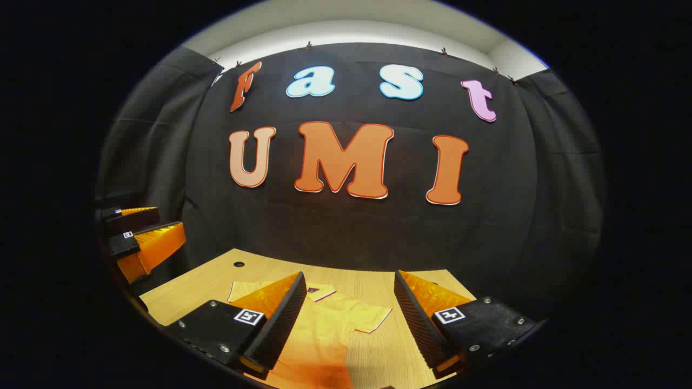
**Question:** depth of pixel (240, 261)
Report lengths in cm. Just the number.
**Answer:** 64.6

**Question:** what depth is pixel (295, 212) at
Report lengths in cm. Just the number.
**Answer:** 69.2

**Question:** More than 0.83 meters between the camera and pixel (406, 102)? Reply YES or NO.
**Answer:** NO

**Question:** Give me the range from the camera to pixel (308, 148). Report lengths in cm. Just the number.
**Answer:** 62.1

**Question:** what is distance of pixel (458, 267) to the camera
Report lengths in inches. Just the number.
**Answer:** 26.5

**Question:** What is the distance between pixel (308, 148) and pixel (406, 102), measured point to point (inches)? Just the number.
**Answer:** 17.5

